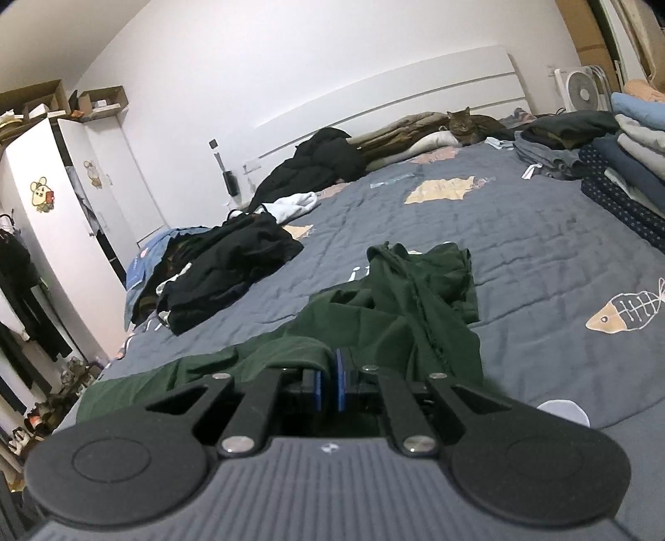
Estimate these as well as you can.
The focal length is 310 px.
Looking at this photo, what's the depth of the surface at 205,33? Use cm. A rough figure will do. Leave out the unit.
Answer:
152
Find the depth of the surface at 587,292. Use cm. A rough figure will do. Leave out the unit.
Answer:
26
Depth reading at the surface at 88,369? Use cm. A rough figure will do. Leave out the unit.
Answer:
163
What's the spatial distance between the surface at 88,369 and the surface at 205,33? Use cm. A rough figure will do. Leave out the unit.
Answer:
249
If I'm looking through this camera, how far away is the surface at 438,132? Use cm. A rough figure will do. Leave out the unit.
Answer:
134
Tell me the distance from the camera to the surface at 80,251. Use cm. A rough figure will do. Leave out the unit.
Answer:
149
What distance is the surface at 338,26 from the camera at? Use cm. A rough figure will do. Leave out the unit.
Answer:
139
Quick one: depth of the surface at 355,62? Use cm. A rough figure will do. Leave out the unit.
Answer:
150
